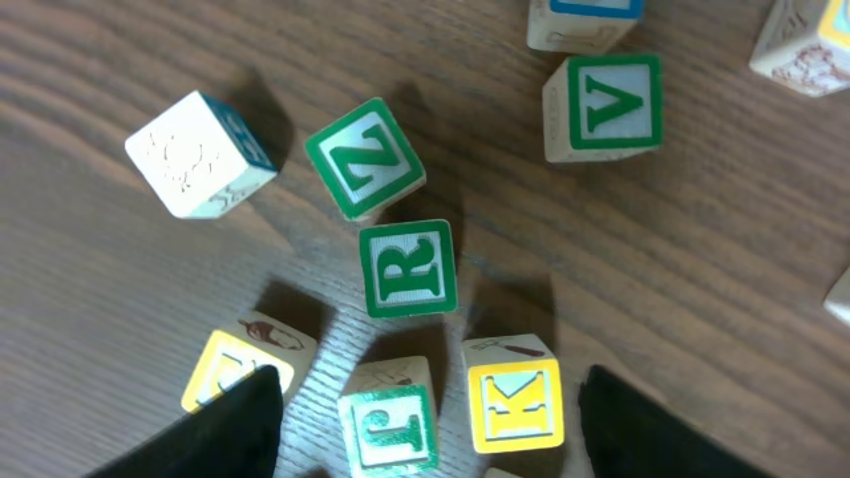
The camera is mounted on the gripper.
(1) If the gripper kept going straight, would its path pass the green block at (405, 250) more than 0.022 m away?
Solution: no
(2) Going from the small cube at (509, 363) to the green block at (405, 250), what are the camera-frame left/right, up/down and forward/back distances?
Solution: left by 0.033 m, up by 0.037 m and back by 0.002 m
